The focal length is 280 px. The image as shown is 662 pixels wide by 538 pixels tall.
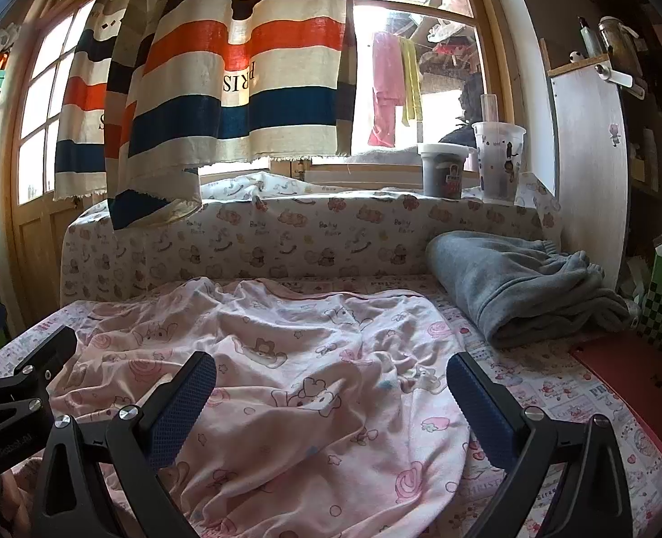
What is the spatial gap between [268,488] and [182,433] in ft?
0.276

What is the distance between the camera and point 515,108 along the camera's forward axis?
51.2 cm

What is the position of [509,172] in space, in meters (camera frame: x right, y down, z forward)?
(0.342, -0.186, 0.432)

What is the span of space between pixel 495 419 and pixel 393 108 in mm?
1126

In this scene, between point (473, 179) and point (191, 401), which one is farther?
point (473, 179)

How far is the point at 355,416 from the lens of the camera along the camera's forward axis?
6.69 inches

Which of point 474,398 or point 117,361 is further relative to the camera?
point 117,361

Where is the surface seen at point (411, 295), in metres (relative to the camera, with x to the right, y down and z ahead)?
(0.102, 0.034, 0.343)

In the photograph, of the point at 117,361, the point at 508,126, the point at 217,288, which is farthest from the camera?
the point at 508,126

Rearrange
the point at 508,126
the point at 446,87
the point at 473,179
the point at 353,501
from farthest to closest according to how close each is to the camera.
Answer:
1. the point at 446,87
2. the point at 473,179
3. the point at 508,126
4. the point at 353,501

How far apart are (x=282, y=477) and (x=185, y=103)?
0.434m

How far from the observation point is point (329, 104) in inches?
14.75

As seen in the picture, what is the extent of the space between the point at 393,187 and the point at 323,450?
0.526 meters

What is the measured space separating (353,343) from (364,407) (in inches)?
3.09

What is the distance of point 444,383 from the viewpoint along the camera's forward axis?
0.675 feet

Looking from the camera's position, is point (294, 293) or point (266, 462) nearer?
point (266, 462)

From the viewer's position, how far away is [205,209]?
1.523 feet

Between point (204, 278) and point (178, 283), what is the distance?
151 millimetres

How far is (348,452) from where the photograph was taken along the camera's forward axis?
0.488ft

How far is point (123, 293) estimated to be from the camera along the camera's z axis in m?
0.504

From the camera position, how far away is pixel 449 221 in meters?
0.481

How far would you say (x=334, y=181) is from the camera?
0.594 metres

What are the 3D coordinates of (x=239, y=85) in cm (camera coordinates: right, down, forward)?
(-17.0, -34.1, 41.8)
